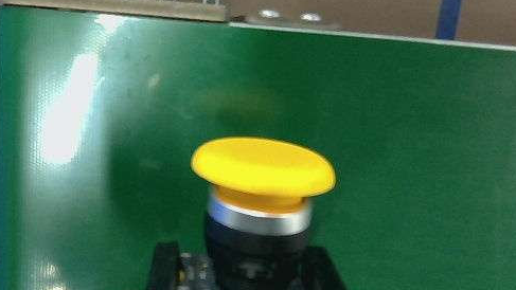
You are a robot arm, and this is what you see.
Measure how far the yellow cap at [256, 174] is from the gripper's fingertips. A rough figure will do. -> 0.05 meters
